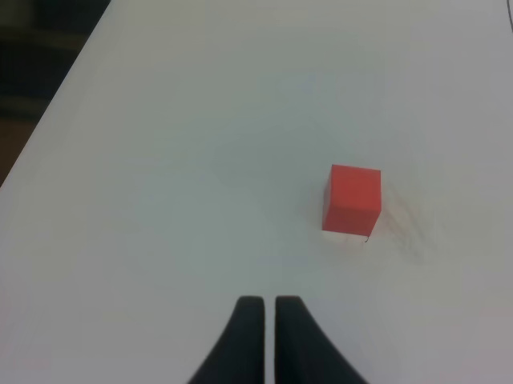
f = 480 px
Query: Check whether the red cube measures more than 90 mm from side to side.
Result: No.
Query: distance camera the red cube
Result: Around 363 mm.
